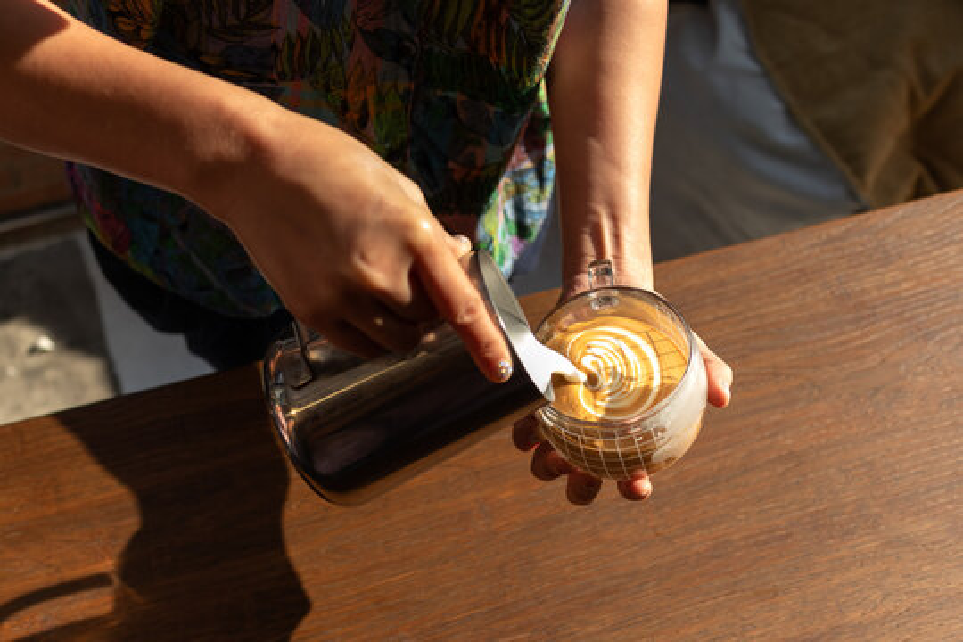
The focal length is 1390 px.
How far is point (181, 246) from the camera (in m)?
1.006
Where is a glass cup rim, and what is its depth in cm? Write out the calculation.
Location: (648, 411)
Opposite edges: (594, 428), (655, 293)
Span in pixels = √((655 - 594)² + (428 - 293)²) = 148 px
Actual span ≈ 7.9 cm
Distance = focal length × actual span / span in pixels = 1390 × 7.9 / 148 = 74.2 cm
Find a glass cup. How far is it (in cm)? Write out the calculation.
Location: (623, 380)
Opposite edges: (610, 263), (633, 477)
Span in pixels = √((633 - 610)² + (477 - 263)²) = 215 px
Actual span ≈ 12.1 cm
Distance = focal length × actual span / span in pixels = 1390 × 12.1 / 215 = 78.2 cm
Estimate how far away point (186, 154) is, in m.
0.697
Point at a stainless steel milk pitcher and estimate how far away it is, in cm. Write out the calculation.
Location: (396, 402)
Opposite edges: (282, 437), (539, 345)
Span in pixels = √((539 - 282)² + (437 - 345)²) = 273 px
Actual span ≈ 14.0 cm
Distance = focal length × actual span / span in pixels = 1390 × 14.0 / 273 = 71.3 cm
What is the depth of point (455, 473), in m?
0.893
